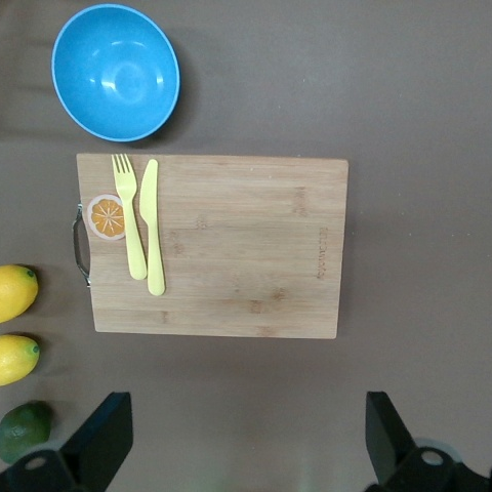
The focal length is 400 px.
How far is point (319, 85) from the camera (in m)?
0.466
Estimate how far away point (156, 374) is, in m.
0.568
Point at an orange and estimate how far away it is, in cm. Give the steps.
Pixel: (104, 210)
Endpoints: (104, 194), (107, 238)
Apparent size = √((107 - 104)² + (238 - 194)²) = 44 px
Real size ≈ 5.5 cm
Depth = focal length · real size / apparent size = 400 · 5.5 / 44 = 50.0 cm
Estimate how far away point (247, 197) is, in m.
0.488
